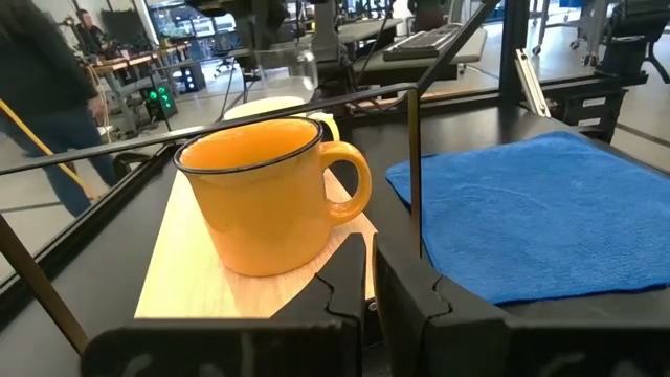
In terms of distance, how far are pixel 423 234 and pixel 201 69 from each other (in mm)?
4748

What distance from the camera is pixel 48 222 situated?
224.6cm

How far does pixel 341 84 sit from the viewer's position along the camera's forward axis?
66.2cm

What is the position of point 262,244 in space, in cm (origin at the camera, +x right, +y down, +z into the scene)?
(-5.3, 3.7, 24.0)

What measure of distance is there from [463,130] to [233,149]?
43.0 centimetres

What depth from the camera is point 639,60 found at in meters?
0.65

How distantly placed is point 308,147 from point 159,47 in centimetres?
446.9

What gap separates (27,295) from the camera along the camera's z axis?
13.77 inches

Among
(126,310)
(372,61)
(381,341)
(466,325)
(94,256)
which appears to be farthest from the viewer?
(372,61)

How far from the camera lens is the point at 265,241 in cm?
23.9

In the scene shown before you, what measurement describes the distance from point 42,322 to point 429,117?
634 mm

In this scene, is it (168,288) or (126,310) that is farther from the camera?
(126,310)

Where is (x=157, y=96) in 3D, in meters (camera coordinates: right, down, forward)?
(-1.962, -1.036, 3.669)

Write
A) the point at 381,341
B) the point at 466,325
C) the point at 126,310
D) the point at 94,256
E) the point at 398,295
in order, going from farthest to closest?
the point at 94,256, the point at 126,310, the point at 381,341, the point at 398,295, the point at 466,325

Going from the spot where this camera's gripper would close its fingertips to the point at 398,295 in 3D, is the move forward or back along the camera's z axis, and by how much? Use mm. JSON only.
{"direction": "back", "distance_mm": 33}

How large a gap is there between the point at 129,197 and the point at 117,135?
3640 mm

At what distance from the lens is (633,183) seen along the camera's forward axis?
14.36 inches

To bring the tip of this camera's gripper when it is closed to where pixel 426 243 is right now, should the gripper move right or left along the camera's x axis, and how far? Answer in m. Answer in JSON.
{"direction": "right", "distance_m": 0.076}

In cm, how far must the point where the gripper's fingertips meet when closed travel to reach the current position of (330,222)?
16.7

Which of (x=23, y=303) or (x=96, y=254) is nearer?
(x=23, y=303)

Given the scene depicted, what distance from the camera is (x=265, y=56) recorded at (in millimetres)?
425

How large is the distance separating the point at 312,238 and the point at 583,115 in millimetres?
708

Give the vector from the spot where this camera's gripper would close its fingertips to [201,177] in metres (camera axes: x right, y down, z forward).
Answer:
(-0.098, -0.028, 0.108)

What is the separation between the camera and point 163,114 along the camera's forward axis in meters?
3.66

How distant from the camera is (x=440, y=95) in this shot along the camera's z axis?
73.7 cm

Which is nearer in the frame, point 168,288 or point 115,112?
point 168,288

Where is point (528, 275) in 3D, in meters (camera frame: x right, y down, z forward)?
(0.157, 0.069, 0.277)
